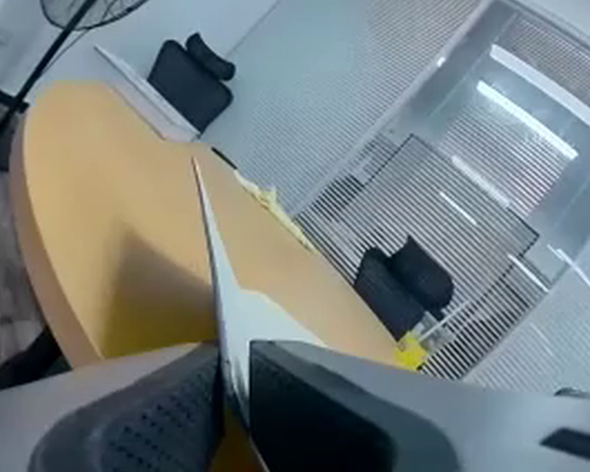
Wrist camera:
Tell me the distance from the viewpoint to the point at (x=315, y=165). 1.69 m
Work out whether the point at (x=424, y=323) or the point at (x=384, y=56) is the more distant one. the point at (x=384, y=56)
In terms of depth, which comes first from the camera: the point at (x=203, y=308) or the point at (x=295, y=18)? the point at (x=203, y=308)
